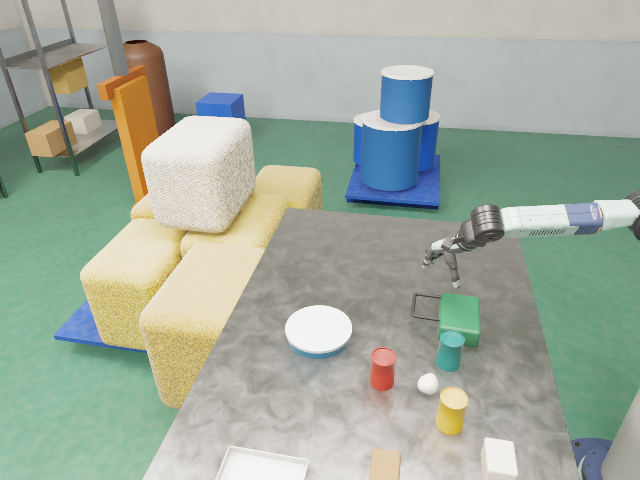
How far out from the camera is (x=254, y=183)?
249.9 cm

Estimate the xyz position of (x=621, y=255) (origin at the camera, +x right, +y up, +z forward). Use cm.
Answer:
(195.1, -10.0, 319.4)

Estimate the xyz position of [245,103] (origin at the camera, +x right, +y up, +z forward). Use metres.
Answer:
(-0.836, 1.532, 5.541)

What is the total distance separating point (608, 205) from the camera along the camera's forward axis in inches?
46.08

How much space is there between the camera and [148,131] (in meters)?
3.595

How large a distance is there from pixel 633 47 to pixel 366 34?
2448 mm

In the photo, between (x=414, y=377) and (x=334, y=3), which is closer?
(x=414, y=377)

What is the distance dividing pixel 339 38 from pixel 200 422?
14.969ft

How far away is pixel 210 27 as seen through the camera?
5183mm

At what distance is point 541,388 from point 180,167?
5.056ft

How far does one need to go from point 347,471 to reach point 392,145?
2.764m

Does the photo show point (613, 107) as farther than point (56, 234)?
Yes

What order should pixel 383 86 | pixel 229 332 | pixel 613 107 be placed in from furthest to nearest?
pixel 613 107, pixel 383 86, pixel 229 332

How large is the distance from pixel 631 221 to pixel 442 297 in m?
0.514

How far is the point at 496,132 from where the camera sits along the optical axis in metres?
5.098

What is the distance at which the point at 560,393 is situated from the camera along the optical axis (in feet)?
7.439

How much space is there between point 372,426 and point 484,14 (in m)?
4.526

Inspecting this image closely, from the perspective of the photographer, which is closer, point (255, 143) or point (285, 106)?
point (255, 143)

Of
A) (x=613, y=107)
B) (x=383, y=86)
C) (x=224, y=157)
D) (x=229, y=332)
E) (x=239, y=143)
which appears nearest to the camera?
(x=229, y=332)

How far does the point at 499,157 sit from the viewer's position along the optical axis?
455.5cm

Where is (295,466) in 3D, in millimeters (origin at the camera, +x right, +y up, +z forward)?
(-52, -484, 1056)

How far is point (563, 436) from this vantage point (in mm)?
1112

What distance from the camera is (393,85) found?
3397mm
